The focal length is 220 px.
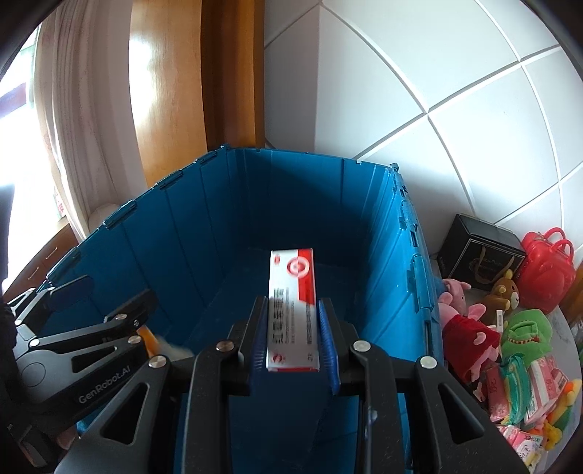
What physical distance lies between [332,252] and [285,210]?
17.0cm

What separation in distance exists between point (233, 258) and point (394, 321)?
0.47m

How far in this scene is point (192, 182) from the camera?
398 mm

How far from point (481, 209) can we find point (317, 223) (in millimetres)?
543

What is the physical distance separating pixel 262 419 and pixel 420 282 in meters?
0.35

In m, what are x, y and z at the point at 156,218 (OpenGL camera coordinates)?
(-0.225, 0.046, -0.323)

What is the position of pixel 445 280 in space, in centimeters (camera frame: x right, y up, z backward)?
(37.7, -8.2, -44.7)

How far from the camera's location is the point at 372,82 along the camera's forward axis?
1.412ft

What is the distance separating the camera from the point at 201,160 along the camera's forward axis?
16.25 inches

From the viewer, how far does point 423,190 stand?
558mm

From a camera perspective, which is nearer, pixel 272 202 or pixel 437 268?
pixel 272 202

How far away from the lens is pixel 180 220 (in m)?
0.38

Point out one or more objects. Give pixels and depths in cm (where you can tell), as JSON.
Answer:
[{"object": "black box", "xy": [481, 251], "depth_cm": 46.2}, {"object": "red case", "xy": [544, 277]}, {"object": "pink pig plush", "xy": [465, 324], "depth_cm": 28.6}, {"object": "green plush", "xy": [524, 331]}, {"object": "medicine box", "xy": [292, 309], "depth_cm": 11.6}]

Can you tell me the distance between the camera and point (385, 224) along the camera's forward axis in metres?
0.35

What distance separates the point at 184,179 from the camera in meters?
0.37

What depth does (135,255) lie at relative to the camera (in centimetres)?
28.9

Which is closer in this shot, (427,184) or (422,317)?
(422,317)

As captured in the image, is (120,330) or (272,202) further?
(272,202)
